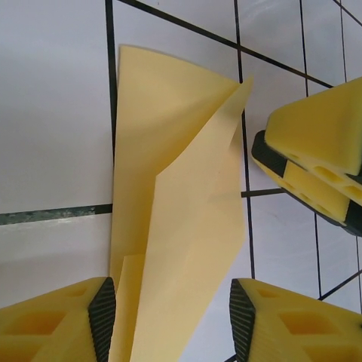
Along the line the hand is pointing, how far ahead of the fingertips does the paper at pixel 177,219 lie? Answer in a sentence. The remaining forward travel before the fingers are even with the paper at pixel 177,219 is 5.8 cm.
